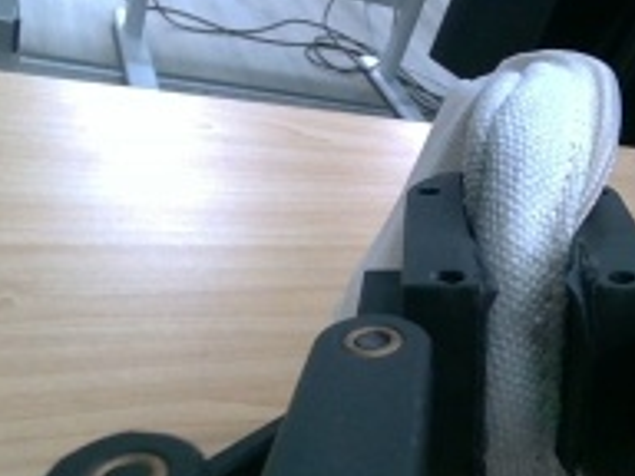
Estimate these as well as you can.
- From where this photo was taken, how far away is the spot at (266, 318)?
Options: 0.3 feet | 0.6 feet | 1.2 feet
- 1.2 feet
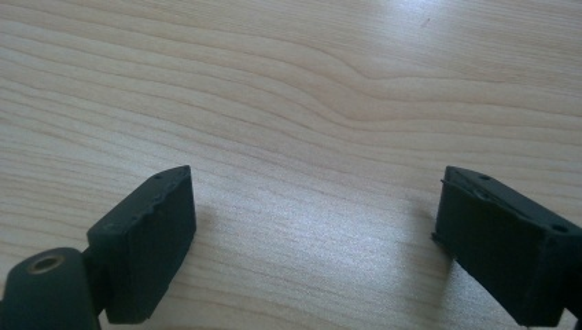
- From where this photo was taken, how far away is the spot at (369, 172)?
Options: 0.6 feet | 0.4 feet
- 0.4 feet
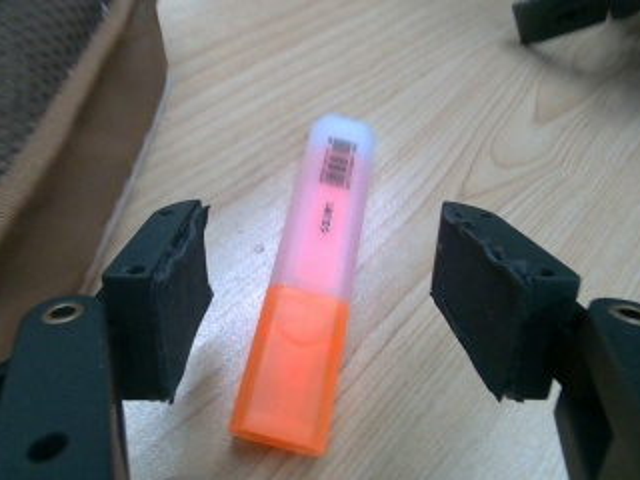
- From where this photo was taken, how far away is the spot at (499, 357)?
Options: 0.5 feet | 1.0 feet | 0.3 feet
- 0.3 feet
